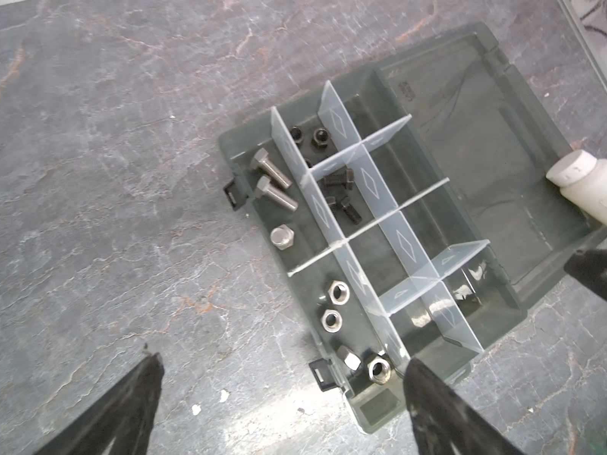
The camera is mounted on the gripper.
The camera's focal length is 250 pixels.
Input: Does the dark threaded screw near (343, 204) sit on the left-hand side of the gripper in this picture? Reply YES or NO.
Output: NO
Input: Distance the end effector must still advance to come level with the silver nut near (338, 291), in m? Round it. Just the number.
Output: 0.16
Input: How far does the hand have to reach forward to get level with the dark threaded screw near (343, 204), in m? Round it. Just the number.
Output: 0.21
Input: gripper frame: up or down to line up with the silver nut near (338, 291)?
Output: down
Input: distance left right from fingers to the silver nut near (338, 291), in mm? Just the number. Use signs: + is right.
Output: +65
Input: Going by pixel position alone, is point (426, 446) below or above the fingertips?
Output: below
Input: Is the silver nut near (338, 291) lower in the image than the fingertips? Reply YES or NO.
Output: NO
